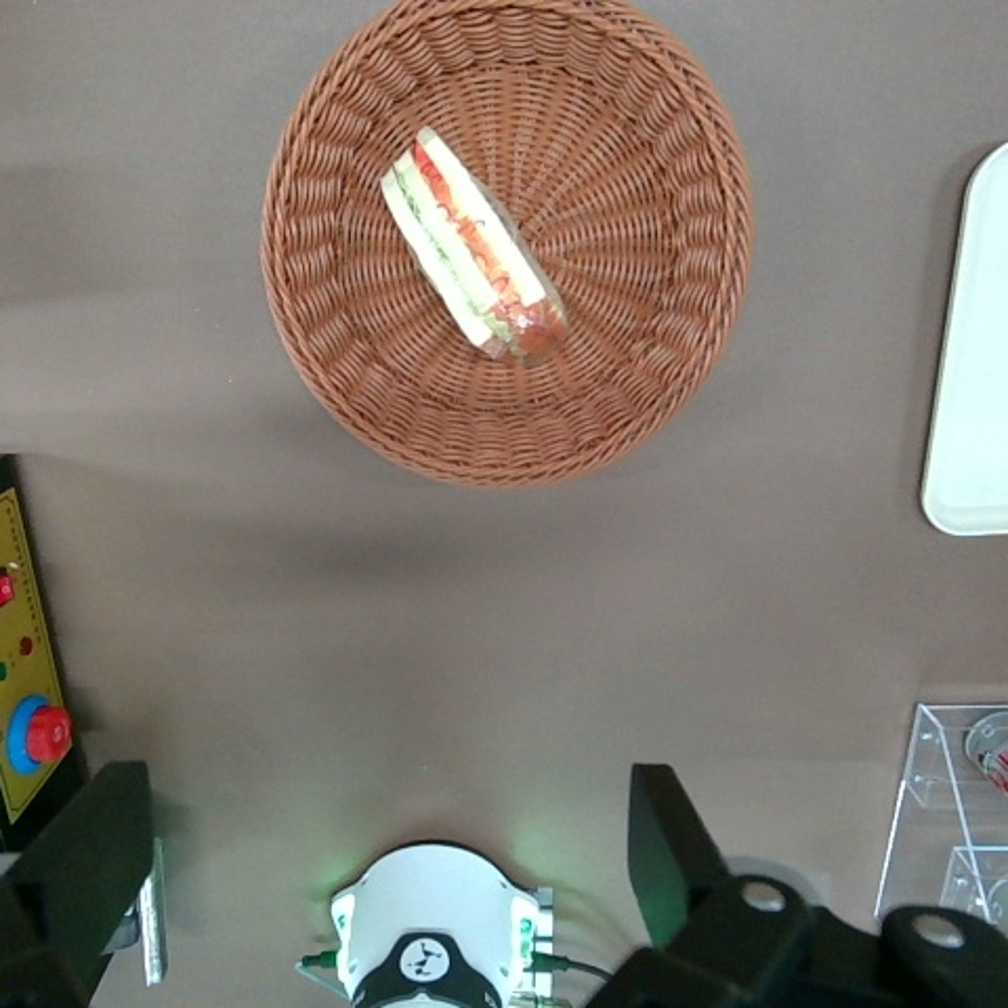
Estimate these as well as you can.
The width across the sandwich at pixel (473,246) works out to 5.2 centimeters.
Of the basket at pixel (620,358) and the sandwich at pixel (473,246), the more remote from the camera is the basket.
